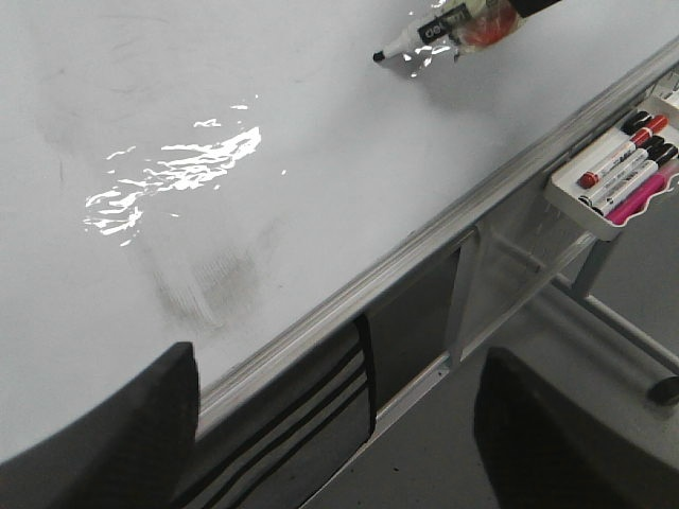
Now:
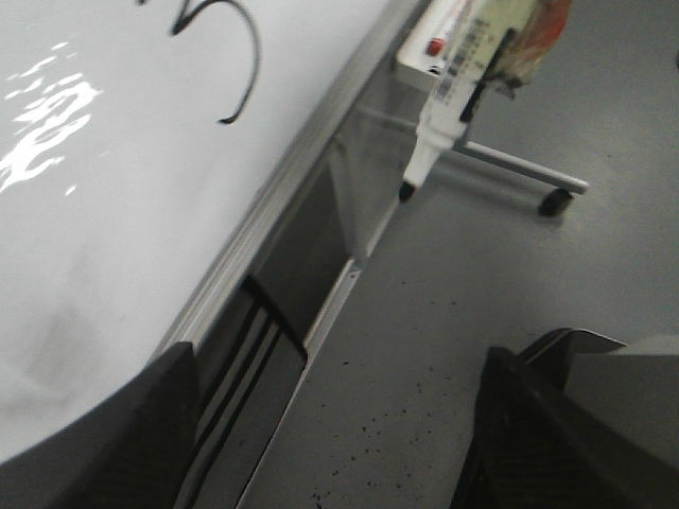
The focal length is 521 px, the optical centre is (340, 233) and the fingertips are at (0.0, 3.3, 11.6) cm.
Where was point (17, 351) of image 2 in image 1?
[204, 273]
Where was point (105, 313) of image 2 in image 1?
[271, 276]
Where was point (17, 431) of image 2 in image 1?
[177, 334]
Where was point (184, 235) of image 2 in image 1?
[345, 242]
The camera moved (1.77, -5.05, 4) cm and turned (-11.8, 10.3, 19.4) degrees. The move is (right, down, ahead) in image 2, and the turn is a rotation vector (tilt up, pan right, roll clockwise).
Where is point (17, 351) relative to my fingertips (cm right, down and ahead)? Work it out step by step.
Match in image 1: (204, 273)
Lens distortion: small
Corrected for the turn = (204, 273) rotated by (11.8, -10.3, -19.4) degrees = (105, 228)
Shift in y = 228 - 351 = -123 px
Pixels from centre = 228 - 233 = -5 px
Depth = (focal length · move down - pixels from centre · move ahead) / shift = (521 · (-5.05) - (-5) · 4) / (-123) = (-2631.05 - (-20)) / (-123) = -2611.05 / (-123) = 21.2 cm
Right of the camera ≈ -13.0 cm
Down from the camera ≈ 4.7 cm
Offset = (right, down, depth) - fingertips = (-13.0, 4.7, 21.2) - (0.0, 3.3, 11.6) = (-13.0, 1.4, 9.6) cm
Between the fingers? no
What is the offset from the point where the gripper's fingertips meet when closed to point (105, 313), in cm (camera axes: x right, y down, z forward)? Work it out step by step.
Match in image 1: (271, 276)
Lens distortion: small
Corrected for the turn = (271, 276) rotated by (11.8, -10.3, -19.4) degrees = (175, 207)
Shift in y = 207 - 313 = -106 px
Pixels from centre = 207 - 233 = -26 px
Depth = (focal length · move down - pixels from centre · move ahead) / shift = (521 · (-5.05) - (-26) · 4) / (-106) = (-2631.05 - (-104)) / (-106) = -2527.05 / (-106) = 23.8 cm
Right of the camera ≈ -10.6 cm
Down from the camera ≈ 3.6 cm
Offset = (right, down, depth) - fingertips = (-10.6, 3.6, 23.8) - (0.0, 3.3, 11.6) = (-10.6, 0.3, 12.2) cm
Between the fingers? no
